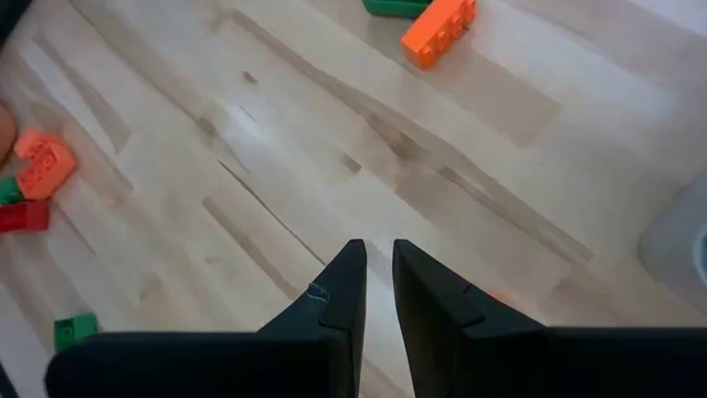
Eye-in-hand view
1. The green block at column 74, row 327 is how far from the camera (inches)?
14.4 in
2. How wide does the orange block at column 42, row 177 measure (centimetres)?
4.1 cm
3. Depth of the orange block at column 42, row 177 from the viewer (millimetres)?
407 mm
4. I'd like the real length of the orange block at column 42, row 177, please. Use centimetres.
7.3 cm
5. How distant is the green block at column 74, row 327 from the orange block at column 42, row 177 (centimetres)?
17.6 cm
